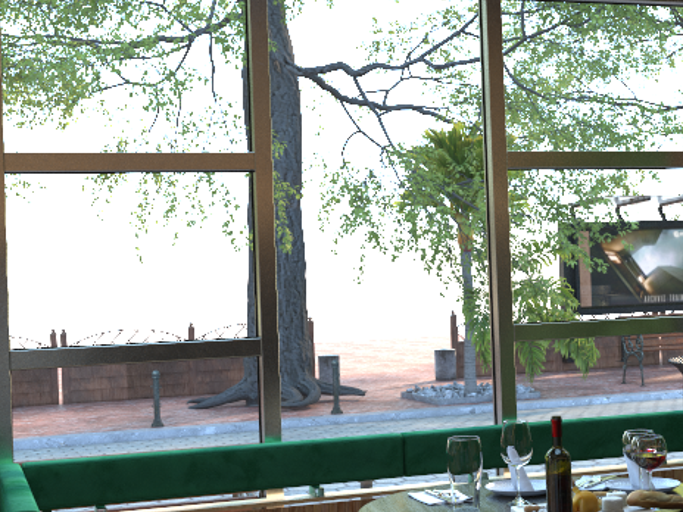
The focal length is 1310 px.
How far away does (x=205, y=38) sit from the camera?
4.96 m

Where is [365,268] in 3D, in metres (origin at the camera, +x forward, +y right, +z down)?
(5.11, 0.10, 0.05)

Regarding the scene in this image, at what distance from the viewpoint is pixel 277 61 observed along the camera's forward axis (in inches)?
198

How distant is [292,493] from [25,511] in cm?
161

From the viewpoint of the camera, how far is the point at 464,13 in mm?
5262

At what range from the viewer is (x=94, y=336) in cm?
482

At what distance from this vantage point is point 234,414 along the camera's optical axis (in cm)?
495

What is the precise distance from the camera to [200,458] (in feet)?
15.4

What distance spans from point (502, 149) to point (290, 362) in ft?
3.95

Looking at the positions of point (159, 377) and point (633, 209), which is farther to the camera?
point (633, 209)

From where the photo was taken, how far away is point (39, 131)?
4.78 metres

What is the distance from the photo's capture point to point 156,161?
4839 millimetres

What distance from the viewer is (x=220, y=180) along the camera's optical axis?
4.96 m

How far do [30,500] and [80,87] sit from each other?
5.59 feet

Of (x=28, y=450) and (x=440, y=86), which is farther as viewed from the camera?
(x=440, y=86)

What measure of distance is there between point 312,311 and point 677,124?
1.80 meters

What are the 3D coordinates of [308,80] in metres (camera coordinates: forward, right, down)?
(5.07, -0.13, -0.68)

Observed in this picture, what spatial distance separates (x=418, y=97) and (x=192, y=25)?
3.06 ft

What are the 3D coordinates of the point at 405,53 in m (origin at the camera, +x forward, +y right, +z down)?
(5.19, 0.25, -0.80)

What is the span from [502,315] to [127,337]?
1473 millimetres

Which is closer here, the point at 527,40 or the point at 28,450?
the point at 28,450
